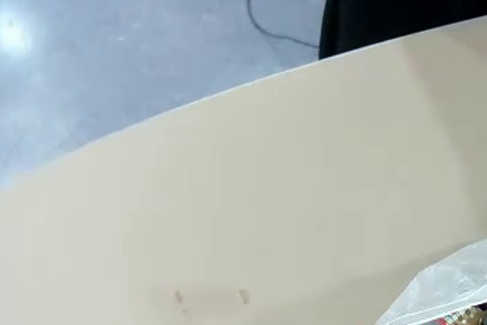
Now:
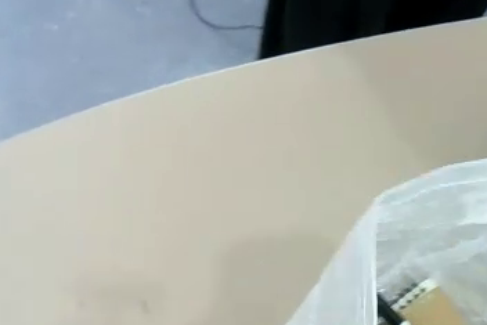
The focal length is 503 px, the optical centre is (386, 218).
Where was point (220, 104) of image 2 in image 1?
[300, 98]
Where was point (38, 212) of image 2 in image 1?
[122, 210]
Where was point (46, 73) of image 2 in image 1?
[113, 84]
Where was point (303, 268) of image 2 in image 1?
[390, 255]
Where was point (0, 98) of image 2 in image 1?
[69, 110]
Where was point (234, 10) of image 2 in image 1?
[297, 12]
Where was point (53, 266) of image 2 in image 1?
[140, 262]
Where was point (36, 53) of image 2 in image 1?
[102, 65]
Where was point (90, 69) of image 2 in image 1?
[158, 78]
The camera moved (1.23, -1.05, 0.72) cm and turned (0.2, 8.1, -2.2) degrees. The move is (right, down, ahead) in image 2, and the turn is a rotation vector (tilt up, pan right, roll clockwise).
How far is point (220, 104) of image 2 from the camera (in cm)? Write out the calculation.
Match in image 1: (300, 98)
Lens distortion: too large to triangulate
Depth by eye ≈ 43.9 cm
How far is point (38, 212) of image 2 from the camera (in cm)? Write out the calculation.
Match in image 1: (122, 210)
Lens distortion: too large to triangulate
Depth by eye ≈ 36.8 cm
